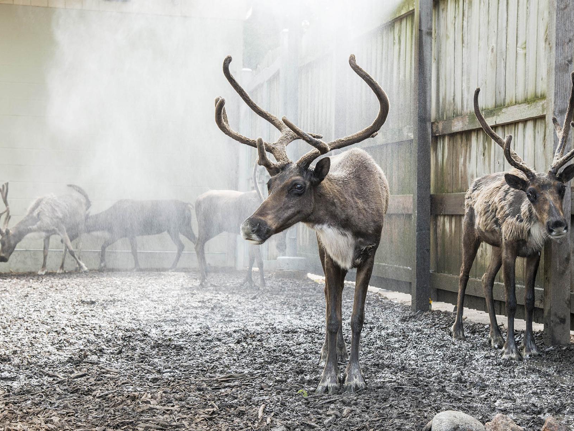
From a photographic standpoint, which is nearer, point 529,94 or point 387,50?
point 529,94

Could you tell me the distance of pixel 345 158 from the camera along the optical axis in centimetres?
463

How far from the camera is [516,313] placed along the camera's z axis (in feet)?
17.6

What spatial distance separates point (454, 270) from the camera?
5978mm

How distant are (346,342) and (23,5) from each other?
31.8 ft

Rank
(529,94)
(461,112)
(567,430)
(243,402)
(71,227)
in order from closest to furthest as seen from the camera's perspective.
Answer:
(567,430) < (243,402) < (529,94) < (461,112) < (71,227)

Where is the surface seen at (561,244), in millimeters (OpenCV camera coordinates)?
(2147, 225, 4412)

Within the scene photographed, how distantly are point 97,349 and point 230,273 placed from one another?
19.6ft

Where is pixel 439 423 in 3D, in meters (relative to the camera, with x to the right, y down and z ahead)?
(0.78, 1.06, 2.89)

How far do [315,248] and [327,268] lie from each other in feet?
16.9

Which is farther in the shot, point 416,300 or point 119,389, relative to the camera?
point 416,300

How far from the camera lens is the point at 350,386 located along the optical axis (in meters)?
3.76

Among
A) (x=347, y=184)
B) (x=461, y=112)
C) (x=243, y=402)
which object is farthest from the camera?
(x=461, y=112)

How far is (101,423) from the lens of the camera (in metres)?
3.23

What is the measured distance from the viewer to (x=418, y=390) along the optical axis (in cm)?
368

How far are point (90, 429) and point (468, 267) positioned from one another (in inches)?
141

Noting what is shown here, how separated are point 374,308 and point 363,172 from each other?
2.72 m

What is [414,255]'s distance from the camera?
6.44 m

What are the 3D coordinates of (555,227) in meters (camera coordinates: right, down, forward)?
(1.89, 0.09, 3.98)

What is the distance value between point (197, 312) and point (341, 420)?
147 inches

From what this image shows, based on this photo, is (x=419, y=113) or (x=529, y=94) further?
(x=419, y=113)

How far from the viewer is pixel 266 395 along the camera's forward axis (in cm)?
366

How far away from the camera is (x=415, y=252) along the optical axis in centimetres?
626
